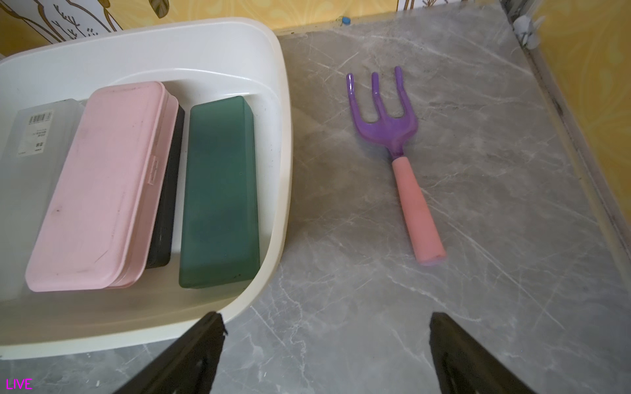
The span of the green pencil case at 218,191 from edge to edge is 75 millimeters.
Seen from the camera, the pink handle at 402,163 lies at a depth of 235 millimeters.
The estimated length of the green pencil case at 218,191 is 198 millimeters.
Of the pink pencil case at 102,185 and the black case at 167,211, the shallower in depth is the pink pencil case.
